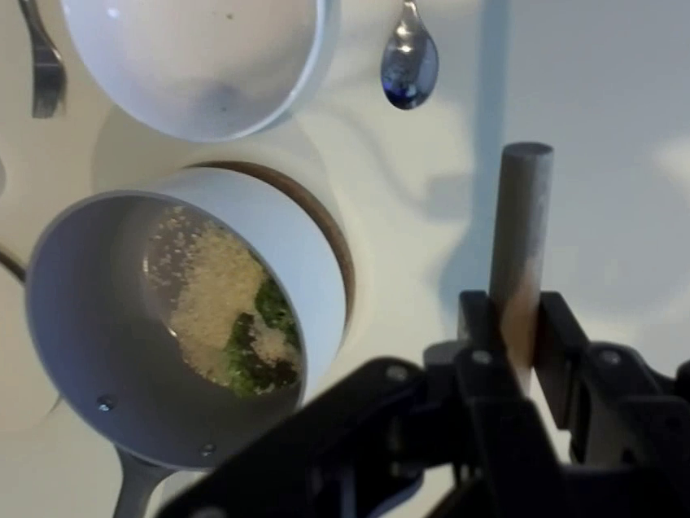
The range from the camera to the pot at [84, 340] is 17.9 inches.
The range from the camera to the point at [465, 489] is 3.6 inches.
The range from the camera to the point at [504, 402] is 4.0 inches.
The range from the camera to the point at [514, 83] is 15.4 inches.
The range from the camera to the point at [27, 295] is 16.1 inches.
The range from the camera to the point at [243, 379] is 18.7 inches.
